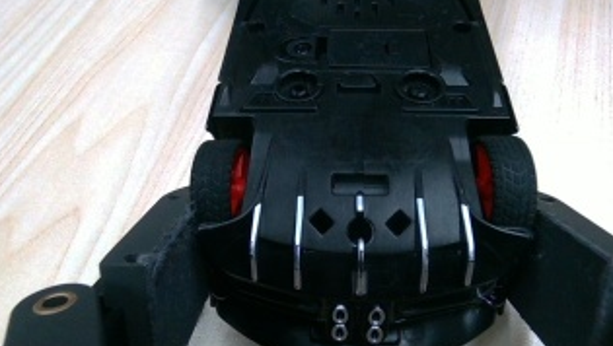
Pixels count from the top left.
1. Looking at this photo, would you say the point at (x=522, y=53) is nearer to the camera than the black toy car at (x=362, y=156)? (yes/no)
no
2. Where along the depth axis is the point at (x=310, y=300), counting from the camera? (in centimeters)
approximately 7.5 centimeters
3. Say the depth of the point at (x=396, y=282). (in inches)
approximately 2.7 inches
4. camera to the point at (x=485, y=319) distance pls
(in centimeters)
approximately 8.1 centimeters
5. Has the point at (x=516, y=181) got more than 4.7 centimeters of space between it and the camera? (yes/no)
yes
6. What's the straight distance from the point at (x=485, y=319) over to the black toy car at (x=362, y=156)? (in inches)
approximately 1.6 inches
